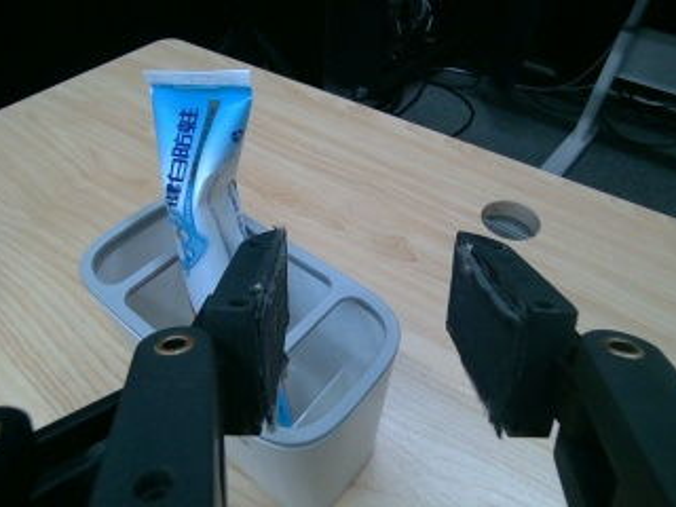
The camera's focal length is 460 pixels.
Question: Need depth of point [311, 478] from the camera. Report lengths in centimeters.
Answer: 19.3 centimeters

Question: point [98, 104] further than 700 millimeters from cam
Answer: No

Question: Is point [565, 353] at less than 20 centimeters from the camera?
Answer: Yes

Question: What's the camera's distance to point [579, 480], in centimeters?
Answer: 6.7 centimeters

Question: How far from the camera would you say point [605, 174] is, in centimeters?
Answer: 146.8 centimeters

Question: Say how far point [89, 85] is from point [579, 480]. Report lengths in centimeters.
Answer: 63.9 centimeters

